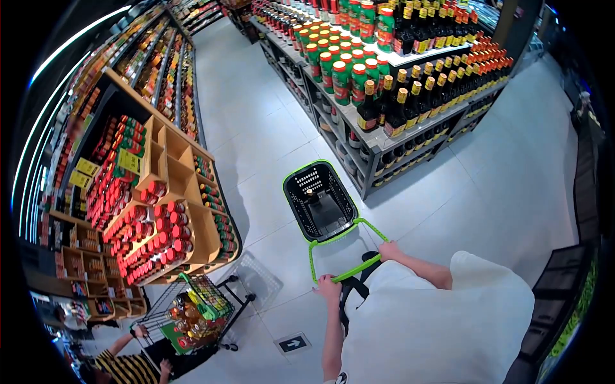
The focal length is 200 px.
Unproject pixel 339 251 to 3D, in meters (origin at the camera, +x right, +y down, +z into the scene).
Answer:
(0.227, 0.524, 1.564)

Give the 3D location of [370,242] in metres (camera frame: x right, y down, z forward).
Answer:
(0.474, 0.444, 1.528)

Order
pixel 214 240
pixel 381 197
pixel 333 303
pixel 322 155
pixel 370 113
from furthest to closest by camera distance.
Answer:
pixel 322 155 → pixel 381 197 → pixel 214 240 → pixel 370 113 → pixel 333 303

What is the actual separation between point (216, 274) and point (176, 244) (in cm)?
81.0

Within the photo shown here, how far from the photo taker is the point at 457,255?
0.278 m

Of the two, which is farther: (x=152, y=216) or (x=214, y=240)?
(x=214, y=240)

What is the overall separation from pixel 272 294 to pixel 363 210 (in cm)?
109.7

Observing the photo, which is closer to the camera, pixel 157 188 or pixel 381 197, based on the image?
pixel 157 188

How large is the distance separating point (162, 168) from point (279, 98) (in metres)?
1.667

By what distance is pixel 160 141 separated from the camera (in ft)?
3.968

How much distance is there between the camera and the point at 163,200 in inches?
41.42

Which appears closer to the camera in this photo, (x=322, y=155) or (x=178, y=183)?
(x=178, y=183)

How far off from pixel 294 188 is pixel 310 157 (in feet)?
1.806

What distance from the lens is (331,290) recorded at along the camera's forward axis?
63.7 centimetres

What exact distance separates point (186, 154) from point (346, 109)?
151.4cm

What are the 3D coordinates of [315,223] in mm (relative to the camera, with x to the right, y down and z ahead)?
(27, 282, 1597)

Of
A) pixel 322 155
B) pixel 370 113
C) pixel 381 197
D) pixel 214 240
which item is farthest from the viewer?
pixel 322 155

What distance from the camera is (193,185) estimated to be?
4.725 ft

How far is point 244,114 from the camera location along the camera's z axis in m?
2.388

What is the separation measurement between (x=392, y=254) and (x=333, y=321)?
0.321 m

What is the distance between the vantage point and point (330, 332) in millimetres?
481

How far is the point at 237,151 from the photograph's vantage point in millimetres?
2227

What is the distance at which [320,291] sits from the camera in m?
0.658
